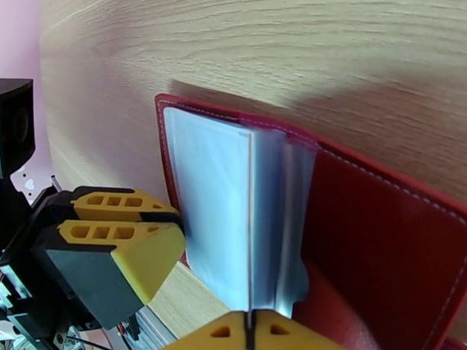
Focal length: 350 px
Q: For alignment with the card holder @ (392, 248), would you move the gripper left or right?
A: right
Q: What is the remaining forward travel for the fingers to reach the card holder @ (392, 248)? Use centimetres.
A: 0.5
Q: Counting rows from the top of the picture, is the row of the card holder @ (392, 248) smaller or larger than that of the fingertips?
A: smaller
